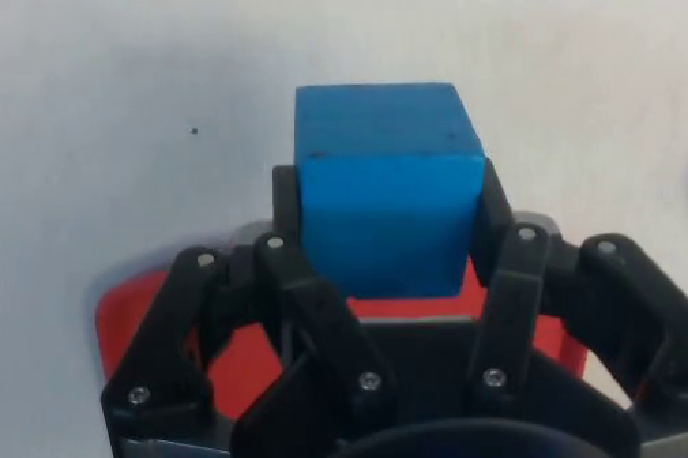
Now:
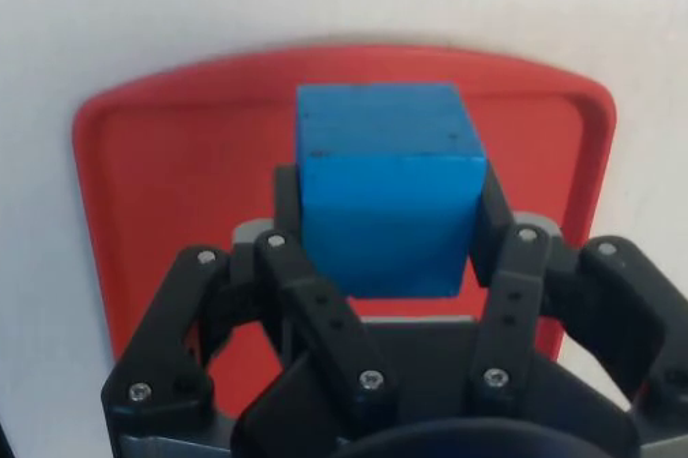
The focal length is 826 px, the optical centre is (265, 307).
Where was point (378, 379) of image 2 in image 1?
moved
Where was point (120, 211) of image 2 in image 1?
hidden
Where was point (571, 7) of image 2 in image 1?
[546, 190]
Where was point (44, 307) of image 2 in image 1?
out of view
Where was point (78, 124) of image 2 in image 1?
[97, 312]
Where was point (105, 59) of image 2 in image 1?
[120, 251]
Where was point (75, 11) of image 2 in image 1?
[92, 213]
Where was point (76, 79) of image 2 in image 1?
[94, 269]
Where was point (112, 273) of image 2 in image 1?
hidden
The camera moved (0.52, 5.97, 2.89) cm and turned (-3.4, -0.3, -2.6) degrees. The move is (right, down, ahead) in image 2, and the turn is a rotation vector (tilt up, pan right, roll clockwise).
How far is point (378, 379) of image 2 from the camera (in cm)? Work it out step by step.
Match in image 1: it moved, so can't triangulate
Estimated depth ~ 13.5 cm
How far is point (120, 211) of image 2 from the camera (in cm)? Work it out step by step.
Match in image 1: hidden, so can't triangulate
Estimated depth ~ 43.9 cm
